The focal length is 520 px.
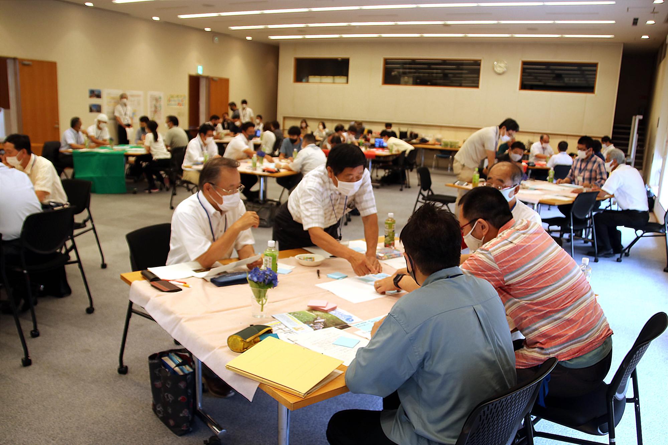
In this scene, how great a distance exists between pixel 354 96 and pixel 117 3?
7.81 m

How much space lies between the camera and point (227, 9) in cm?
1190

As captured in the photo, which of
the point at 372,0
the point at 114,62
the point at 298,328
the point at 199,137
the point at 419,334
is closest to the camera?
the point at 419,334

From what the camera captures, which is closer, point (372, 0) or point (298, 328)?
point (298, 328)

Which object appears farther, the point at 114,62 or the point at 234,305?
the point at 114,62

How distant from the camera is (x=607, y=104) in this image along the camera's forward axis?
46.9ft

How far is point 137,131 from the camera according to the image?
12961mm

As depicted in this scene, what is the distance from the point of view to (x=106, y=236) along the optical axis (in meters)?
6.25

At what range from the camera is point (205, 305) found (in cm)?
237

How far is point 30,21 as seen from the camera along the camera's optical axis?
36.8 ft

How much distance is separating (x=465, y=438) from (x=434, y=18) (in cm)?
1163

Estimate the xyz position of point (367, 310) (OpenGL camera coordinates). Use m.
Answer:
(0.16, -0.41, -2.42)

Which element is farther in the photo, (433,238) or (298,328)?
(298,328)

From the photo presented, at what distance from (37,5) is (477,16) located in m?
9.57

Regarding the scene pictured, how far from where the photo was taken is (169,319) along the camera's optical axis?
2.26 m

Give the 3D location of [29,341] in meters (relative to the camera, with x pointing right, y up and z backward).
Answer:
(-2.09, -0.82, -3.55)

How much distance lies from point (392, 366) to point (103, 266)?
14.2 ft

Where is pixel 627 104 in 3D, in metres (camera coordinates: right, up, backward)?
(10.04, 4.04, -17.64)

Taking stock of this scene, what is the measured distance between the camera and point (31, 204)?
12.5 feet

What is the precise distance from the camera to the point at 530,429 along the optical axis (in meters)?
2.04

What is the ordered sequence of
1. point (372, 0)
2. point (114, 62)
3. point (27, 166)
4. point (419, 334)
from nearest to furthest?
point (419, 334), point (27, 166), point (372, 0), point (114, 62)

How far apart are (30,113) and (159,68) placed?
395 centimetres

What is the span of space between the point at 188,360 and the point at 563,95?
576 inches
